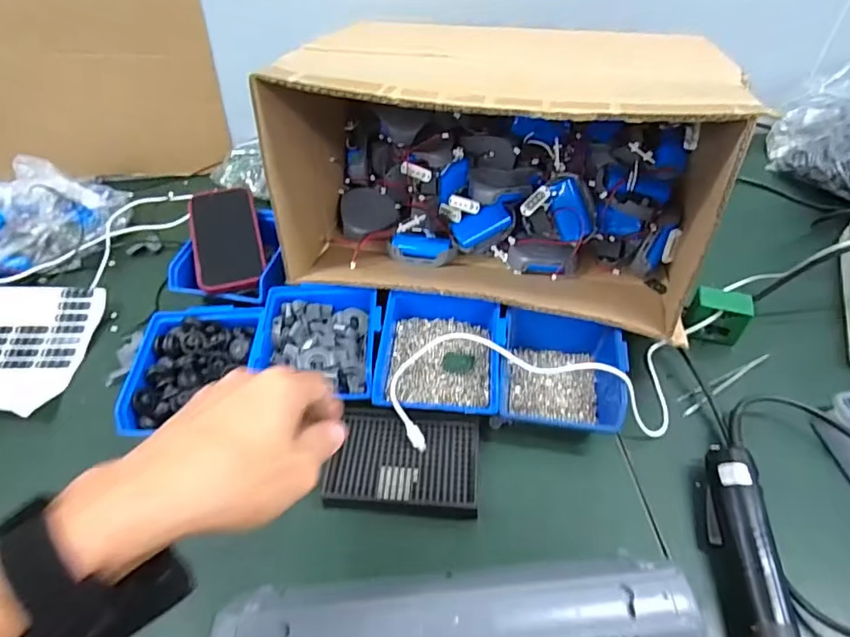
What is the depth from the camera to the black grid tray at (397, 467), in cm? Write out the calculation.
Edge pixels: (325, 466), (477, 480)
Actual size across the line of sight: about 13.9 cm
Size in pixels = sqrt((477 - 325)^2 + (480 - 466)^2) = 153 px
Focal length: about 520 px
Depth = focal length * actual size / size in pixels = 520 * 13.9 / 153 = 47.2 cm
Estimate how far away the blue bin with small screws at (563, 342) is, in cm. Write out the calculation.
Edge pixels: (500, 370), (629, 370)
Actual size across the line of sight: about 12.5 cm
Size in pixels = 629 - 500 = 129 px
Depth = focal length * actual size / size in pixels = 520 * 12.5 / 129 = 50.4 cm
